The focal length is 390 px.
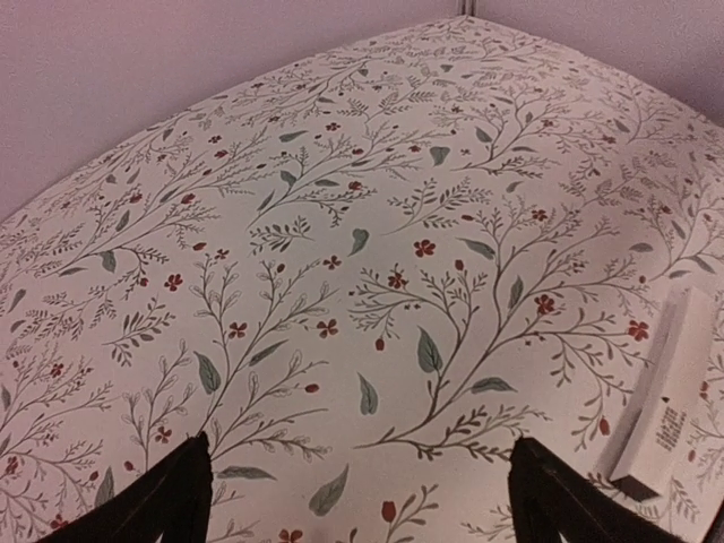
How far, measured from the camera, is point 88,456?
0.195m

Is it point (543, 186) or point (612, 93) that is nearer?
point (543, 186)

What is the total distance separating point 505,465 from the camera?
17.9 centimetres

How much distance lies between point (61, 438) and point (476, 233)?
34.9 centimetres

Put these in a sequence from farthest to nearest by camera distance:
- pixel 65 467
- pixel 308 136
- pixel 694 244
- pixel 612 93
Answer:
1. pixel 612 93
2. pixel 308 136
3. pixel 694 244
4. pixel 65 467

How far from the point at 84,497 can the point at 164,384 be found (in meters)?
0.101

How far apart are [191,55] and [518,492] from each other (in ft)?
1.951

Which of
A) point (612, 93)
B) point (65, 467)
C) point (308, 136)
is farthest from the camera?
point (612, 93)

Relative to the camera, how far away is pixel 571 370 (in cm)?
20.8

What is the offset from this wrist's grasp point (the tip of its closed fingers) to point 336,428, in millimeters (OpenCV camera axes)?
(-13, 39, 110)

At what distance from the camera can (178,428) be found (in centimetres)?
20.8

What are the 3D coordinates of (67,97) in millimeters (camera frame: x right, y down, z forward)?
(-389, -225, 379)

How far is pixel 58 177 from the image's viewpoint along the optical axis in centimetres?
42.9

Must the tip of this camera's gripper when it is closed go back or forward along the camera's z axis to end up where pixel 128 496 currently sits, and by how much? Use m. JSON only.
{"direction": "back", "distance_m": 0.033}

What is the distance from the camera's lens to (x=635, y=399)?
18.8 cm

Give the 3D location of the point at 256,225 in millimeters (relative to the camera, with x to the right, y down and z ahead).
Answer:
(-86, -34, 314)

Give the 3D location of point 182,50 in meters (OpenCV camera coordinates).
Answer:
(-0.250, -0.306, 0.449)

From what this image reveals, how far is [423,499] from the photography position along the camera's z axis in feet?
0.570

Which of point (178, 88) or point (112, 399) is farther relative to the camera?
point (178, 88)

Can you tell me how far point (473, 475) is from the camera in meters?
0.179

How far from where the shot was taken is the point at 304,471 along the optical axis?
0.189 metres

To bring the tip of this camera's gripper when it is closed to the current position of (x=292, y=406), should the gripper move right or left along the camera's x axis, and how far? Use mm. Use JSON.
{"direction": "left", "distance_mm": 40}

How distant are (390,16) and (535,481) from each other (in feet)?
2.476

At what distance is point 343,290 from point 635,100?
0.505 metres

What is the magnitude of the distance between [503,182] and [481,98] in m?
0.166

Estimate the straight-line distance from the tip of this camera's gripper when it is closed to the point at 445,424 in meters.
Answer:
0.121

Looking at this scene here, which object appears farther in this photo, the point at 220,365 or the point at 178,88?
the point at 178,88
